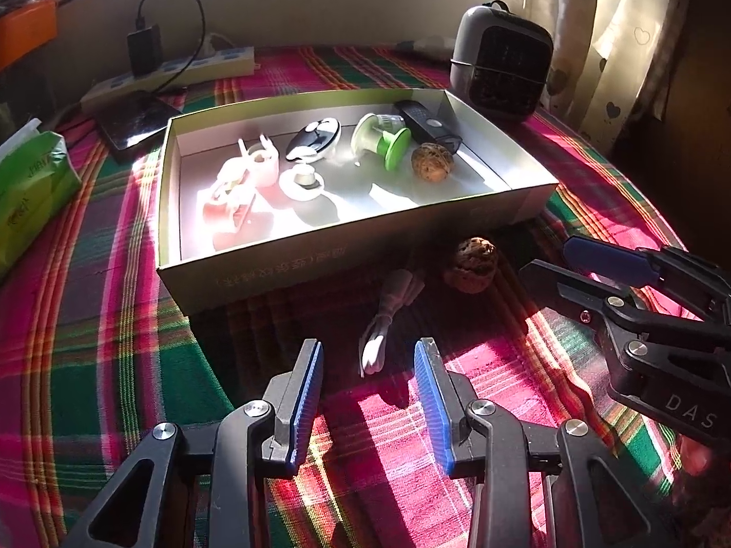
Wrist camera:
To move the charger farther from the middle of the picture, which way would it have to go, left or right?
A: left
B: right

A

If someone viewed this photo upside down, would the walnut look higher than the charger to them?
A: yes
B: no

A

